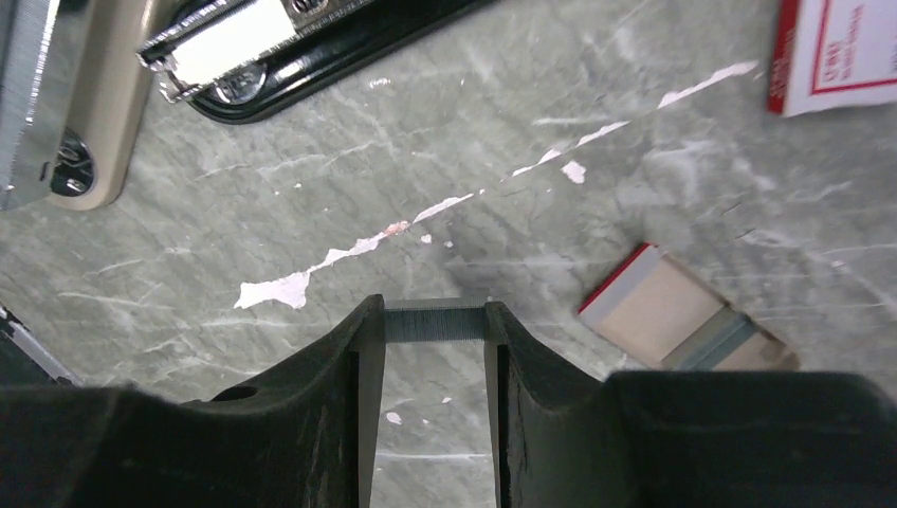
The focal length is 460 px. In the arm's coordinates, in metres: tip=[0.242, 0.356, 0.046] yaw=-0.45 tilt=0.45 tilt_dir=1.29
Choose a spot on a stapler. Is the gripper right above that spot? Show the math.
Stapler: pixel (244, 55)
Going straight down, the gripper lands at: (439, 308)
Offset right in the image ≈ -0.053 m
Offset up in the image ≈ 0.077 m
Image right, in the arm's axes = (cos(yaw), sin(yaw)) = (cos(-0.45), sin(-0.45)) = (0.900, -0.435)
Image up, in the arm's axes = (-sin(yaw), cos(yaw)) = (0.435, 0.900)
Move = offset right × image right + offset up × image up = -0.053 × (0.900, -0.435) + 0.077 × (0.435, 0.900) = (-0.014, 0.092) m
New position = tip + move = (0.242, 0.356) + (-0.014, 0.092) = (0.228, 0.448) m
Length of the move = √((-0.014)² + 0.092²) = 0.093 m
Lined up (within 0.02 m)? 0.093 ≥ 0.02, so no
